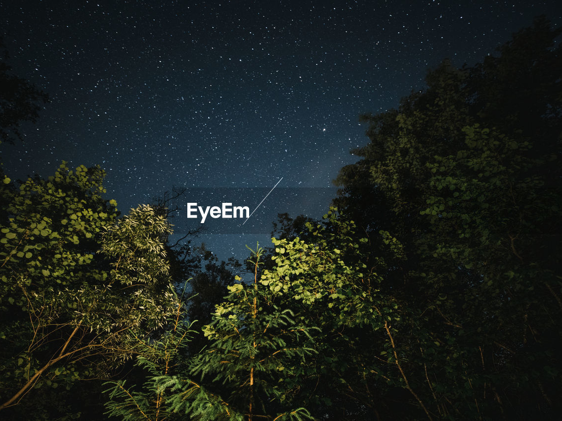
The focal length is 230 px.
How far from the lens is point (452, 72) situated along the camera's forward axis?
9299 millimetres

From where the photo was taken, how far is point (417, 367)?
5.65 metres

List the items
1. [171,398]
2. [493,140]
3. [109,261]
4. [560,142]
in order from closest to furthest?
[171,398] < [493,140] < [560,142] < [109,261]

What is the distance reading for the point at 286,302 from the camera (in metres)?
5.11

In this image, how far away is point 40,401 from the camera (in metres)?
7.16

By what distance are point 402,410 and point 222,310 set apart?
7.38 m

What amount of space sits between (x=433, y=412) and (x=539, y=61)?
9.71 metres

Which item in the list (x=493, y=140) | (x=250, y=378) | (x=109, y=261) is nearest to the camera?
(x=250, y=378)

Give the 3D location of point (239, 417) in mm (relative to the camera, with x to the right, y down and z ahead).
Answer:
(-424, 2060, 2262)

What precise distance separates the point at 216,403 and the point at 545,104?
1070cm

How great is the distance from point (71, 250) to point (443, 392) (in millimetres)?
9894

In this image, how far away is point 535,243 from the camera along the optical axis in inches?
222

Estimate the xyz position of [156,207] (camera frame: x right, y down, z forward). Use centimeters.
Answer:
(-767, -18, 1357)

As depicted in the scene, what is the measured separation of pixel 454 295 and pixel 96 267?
1650 cm

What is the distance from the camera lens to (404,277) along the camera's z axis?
30.2 feet

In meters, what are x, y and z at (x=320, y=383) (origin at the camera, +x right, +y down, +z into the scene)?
(0.88, 4.01, 5.41)

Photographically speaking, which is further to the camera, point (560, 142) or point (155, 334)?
point (155, 334)

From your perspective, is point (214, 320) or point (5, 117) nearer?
point (214, 320)

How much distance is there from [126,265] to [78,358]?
249 centimetres

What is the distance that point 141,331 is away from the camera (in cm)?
478

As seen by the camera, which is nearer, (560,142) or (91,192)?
(560,142)

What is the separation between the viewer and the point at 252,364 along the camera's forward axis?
262cm

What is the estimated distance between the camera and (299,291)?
501 cm
